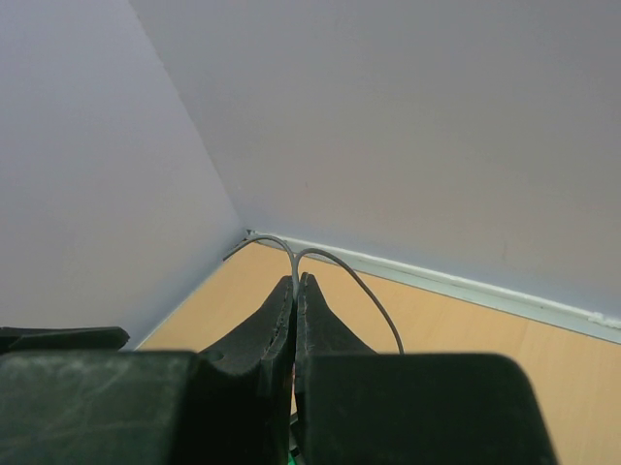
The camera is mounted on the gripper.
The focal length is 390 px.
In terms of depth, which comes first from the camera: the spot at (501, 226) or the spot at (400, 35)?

In the depth comparison of the spot at (501, 226) and the spot at (400, 35), the closer one is the spot at (400, 35).

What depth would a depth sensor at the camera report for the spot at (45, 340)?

The spot at (45, 340) lies at roughly 10.1 inches from the camera.

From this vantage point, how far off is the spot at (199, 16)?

The spot at (199, 16) has a depth from the camera of 19.6 inches.

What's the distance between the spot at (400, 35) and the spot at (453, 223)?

Taking depth into account, the spot at (400, 35) and the spot at (453, 223) are 9.4 inches apart.

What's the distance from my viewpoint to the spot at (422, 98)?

Seen from the camera, the spot at (422, 98) lies at a depth of 15.9 inches.

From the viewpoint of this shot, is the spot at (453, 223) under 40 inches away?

Yes.

